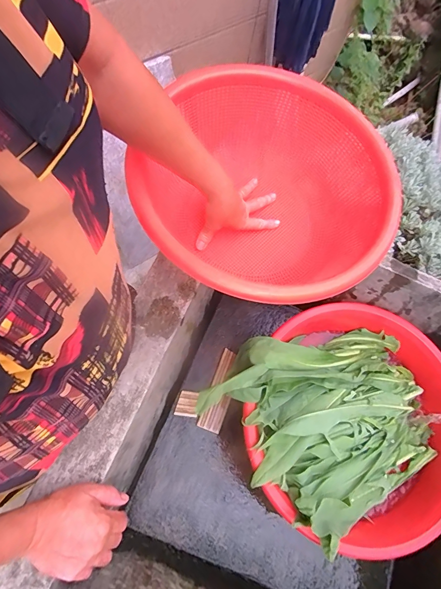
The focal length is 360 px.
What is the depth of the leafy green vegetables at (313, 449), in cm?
63.9
